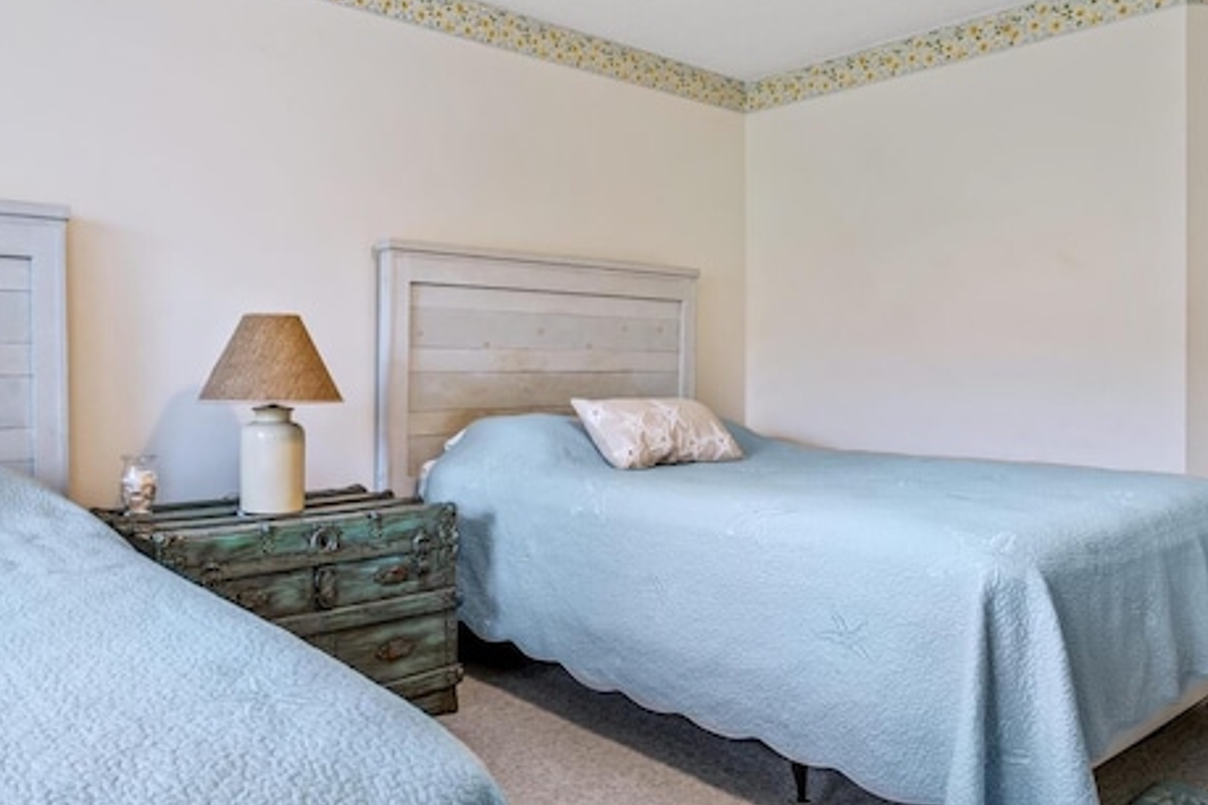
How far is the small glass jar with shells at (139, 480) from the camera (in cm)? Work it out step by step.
Endpoints: (138, 454), (140, 515)
Real size ≈ 16.0 cm
Size in pixels = √((140 - 138)² + (515 - 454)²) = 61 px
Focal length ≈ 930 px
Distance from the camera = focal length × real size / size in pixels = 930 × 16.0 / 61 = 243.9 cm
